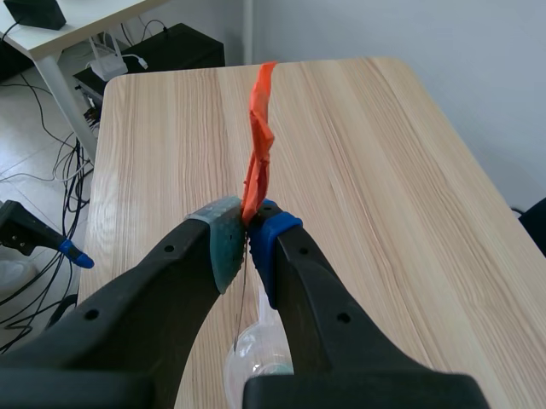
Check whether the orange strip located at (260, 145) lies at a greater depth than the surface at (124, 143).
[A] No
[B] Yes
A

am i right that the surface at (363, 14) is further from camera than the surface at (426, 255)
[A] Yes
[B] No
A

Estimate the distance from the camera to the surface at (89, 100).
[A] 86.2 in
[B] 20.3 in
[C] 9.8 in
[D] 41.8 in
D

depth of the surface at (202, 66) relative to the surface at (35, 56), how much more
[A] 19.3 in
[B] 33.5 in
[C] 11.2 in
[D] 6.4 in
A

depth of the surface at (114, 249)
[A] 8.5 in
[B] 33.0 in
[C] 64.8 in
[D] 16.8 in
D

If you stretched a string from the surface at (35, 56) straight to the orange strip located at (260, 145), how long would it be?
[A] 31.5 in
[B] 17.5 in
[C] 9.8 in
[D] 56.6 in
A

